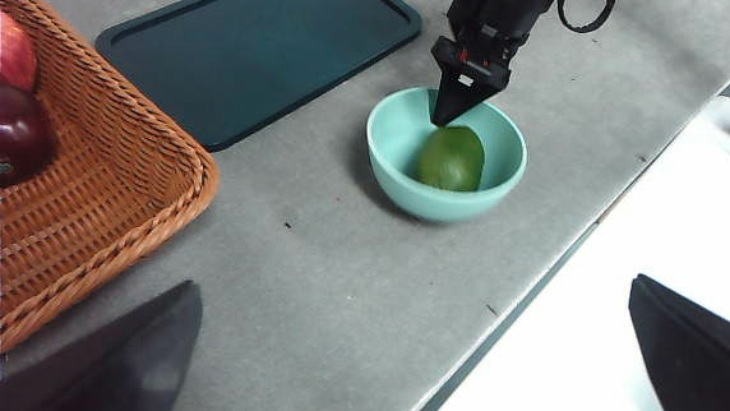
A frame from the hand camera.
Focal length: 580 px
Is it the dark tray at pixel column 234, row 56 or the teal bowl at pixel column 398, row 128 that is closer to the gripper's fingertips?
teal bowl
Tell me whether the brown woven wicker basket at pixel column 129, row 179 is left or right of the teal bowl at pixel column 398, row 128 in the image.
left
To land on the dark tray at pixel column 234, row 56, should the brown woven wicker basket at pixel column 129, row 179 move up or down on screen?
up
